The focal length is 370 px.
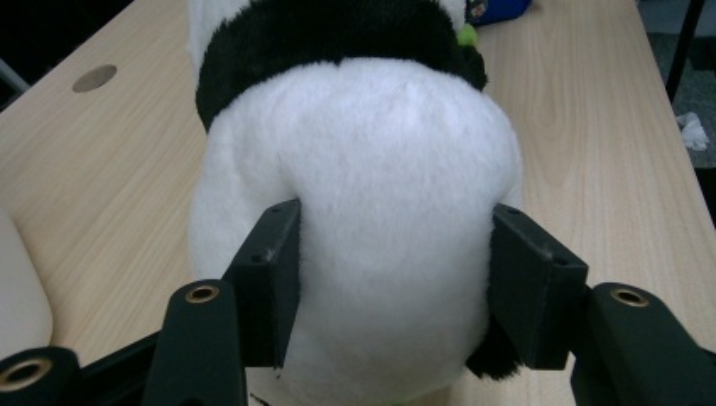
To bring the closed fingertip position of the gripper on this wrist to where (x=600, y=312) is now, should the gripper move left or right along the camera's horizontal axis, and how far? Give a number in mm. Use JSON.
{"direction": "right", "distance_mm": 30}

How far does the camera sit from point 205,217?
0.109 meters

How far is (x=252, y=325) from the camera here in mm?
68

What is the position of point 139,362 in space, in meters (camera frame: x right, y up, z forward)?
(-0.037, -0.027, 0.061)

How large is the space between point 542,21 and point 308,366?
335 mm

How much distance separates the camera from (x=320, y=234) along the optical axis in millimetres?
82

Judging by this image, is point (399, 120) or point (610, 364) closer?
point (610, 364)

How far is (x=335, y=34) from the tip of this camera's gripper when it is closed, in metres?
0.065

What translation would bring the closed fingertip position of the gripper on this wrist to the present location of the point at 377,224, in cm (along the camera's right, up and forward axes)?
(-0.6, 0.3, -3.6)

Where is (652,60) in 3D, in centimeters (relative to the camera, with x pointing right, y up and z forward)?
(20.6, 10.0, 25.4)

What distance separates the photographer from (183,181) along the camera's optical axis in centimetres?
26.8

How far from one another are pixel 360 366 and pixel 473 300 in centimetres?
3.0

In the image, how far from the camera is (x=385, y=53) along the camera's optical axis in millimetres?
119

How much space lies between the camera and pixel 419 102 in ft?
0.275

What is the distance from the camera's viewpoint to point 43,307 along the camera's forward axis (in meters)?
0.206

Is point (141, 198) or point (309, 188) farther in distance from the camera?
point (141, 198)

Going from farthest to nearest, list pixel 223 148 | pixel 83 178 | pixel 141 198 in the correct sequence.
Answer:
pixel 83 178, pixel 141 198, pixel 223 148

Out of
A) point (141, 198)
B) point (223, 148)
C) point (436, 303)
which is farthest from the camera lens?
point (141, 198)

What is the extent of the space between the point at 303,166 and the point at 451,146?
34 millimetres

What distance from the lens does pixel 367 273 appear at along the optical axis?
0.078m

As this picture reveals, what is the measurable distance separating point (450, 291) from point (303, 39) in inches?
3.63

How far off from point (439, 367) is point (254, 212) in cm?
6.2

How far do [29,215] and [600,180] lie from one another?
396mm

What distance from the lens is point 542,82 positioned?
0.856 feet

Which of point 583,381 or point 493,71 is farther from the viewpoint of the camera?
point 493,71

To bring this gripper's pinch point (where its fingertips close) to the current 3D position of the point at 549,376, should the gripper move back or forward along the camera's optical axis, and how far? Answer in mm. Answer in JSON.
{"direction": "forward", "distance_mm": 40}

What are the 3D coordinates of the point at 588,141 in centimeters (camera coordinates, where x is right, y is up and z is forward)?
(14.0, 3.8, 22.2)
